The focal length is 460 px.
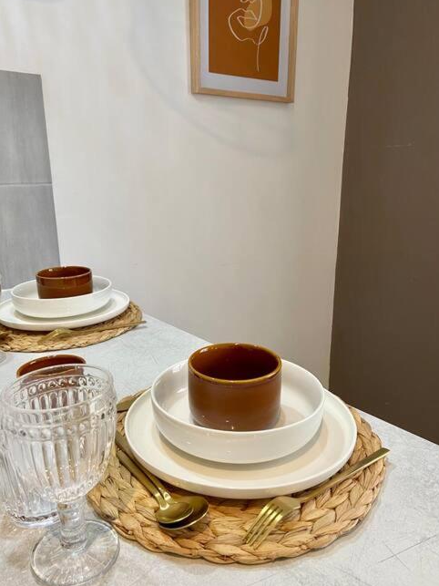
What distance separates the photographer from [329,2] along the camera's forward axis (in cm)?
168

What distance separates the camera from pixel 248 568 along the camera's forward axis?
39 cm

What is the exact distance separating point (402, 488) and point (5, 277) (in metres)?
1.09

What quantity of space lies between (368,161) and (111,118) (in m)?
1.02

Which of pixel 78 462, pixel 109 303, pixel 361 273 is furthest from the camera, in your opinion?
pixel 361 273

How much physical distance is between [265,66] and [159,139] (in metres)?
0.47

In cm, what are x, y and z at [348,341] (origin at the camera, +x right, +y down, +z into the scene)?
(57, 21, 204)

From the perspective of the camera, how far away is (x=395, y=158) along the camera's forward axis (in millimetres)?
1699

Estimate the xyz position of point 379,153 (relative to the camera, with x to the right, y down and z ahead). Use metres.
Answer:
(0.61, -0.53, 1.76)

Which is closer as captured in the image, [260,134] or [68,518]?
[68,518]

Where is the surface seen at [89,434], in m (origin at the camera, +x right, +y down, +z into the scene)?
(-0.11, 0.12, 0.39)

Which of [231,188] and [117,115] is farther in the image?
[231,188]

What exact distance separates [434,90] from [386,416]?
4.07 ft

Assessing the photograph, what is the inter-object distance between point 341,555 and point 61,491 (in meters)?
0.24

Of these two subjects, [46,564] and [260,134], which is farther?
[260,134]

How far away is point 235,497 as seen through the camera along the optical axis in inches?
17.0

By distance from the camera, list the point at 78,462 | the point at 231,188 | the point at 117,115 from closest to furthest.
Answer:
the point at 78,462, the point at 117,115, the point at 231,188

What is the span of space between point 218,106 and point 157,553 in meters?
1.39

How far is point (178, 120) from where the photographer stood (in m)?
1.43

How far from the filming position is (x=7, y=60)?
1.11 m

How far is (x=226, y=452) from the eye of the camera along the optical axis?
0.44 m

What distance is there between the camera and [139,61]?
1.32 m

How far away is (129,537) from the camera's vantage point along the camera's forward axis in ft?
1.36
